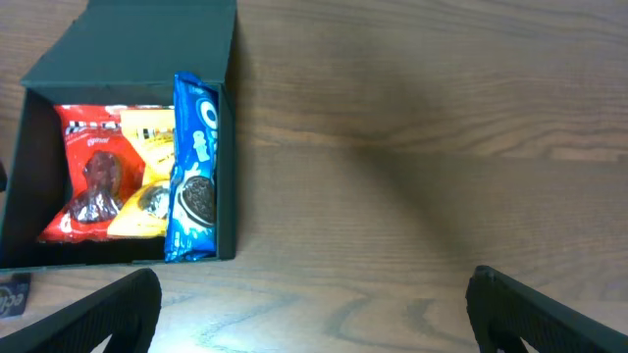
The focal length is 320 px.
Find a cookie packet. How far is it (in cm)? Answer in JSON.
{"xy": [190, 230], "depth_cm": 27.3}
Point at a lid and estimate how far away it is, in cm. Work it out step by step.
Position in the image: (133, 40)
Endpoints: (55, 44), (230, 39)
Apparent span = √((230 − 55)² + (44 − 39)²) = 175 px
True span ≈ 19.7 cm
Distance = focal length × true span ÷ apparent span = 320 × 19.7 ÷ 175 = 36.0 cm
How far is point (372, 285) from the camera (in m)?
0.370
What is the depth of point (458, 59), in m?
0.458
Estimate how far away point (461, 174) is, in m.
0.413
